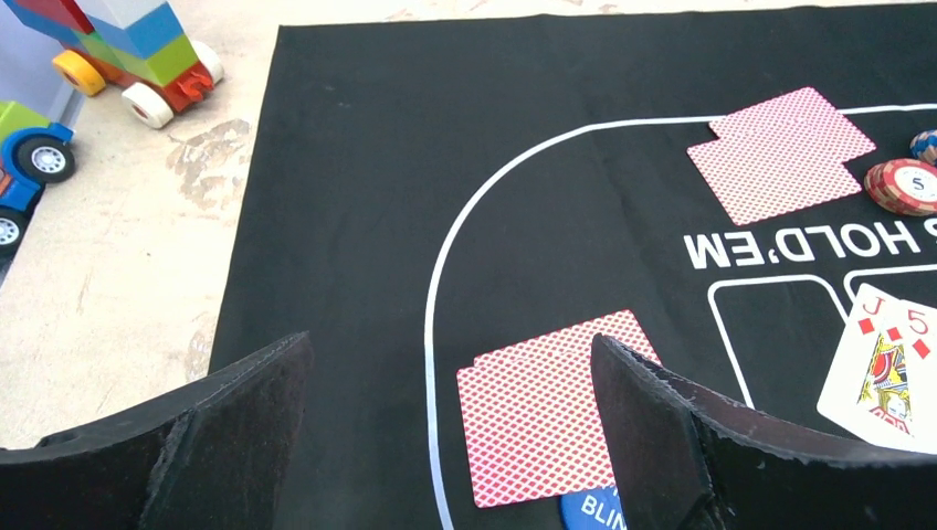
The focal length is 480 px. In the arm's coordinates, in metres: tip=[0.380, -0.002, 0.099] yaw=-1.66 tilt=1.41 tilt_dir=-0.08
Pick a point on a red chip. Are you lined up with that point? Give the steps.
Red chip: at (905, 184)
Spot straight below the gripper: (459, 419)
Error right in the picture ~ 0.263 m
Error up in the picture ~ 0.134 m
Picture right, in the arm's axes = (cos(yaw), sin(yaw)) = (cos(-1.66), sin(-1.66)) = (-0.089, -0.996)
Picture up, in the arm's axes = (-sin(yaw), cos(yaw)) = (0.996, -0.089)
Move = error right * picture right + error up * picture up = 0.263 * (-0.089, -0.996) + 0.134 * (0.996, -0.089) = (0.110, -0.274) m
Goal = tip + move = (0.380, -0.002) + (0.110, -0.274) = (0.490, -0.276) m
Length of the move = sqrt(0.110**2 + (-0.274)**2) = 0.295 m
Lined up (within 0.02 m)? 0.295 >= 0.02, so no
